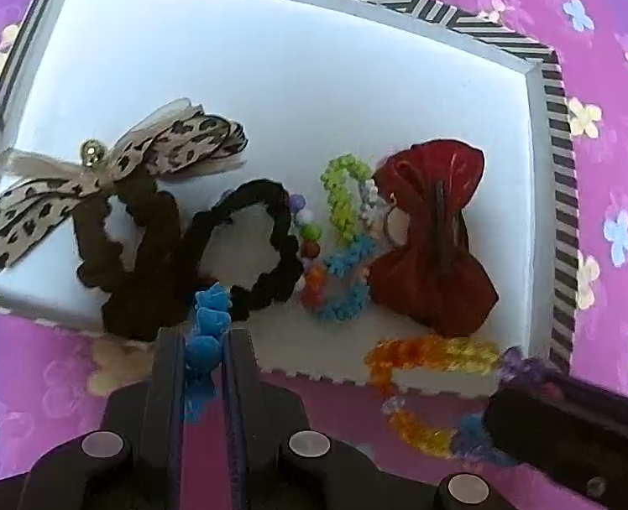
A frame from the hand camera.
Looking through the camera, pixel [342, 180] is about 284 mm away.
Straight-line distance, pixel [122, 331] to pixel [342, 180]: 141 mm.
The Euclidean distance from pixel [16, 15] to pixel [128, 187] measures 151 mm.
